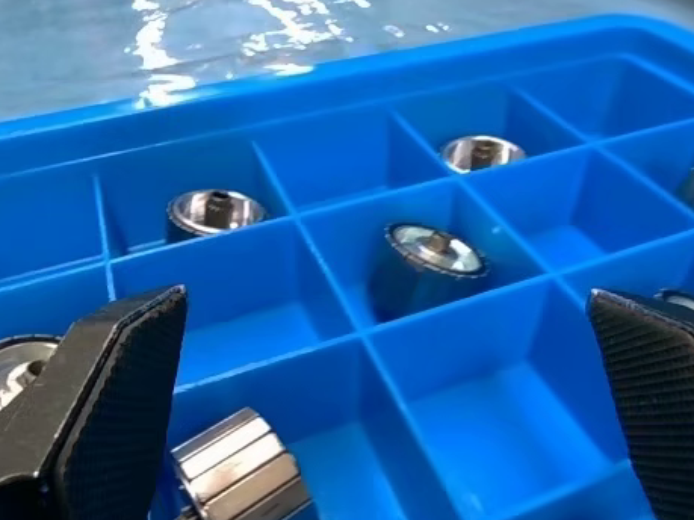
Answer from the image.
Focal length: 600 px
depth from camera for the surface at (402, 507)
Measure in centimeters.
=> About 14.3 cm.
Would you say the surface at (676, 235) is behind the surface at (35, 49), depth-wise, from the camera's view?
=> No.
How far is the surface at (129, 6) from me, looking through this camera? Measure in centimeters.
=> Somewhere near 46.6 cm.
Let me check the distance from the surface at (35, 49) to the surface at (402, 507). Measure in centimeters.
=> roughly 40.4 cm
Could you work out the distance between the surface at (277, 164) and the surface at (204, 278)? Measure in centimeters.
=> The distance is about 6.2 cm.
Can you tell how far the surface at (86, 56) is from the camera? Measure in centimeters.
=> The surface at (86, 56) sits about 38.7 cm away.
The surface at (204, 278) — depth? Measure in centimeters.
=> 17.1 cm from the camera.
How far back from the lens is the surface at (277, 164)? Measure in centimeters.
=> The camera is 21.5 cm from the surface at (277, 164).
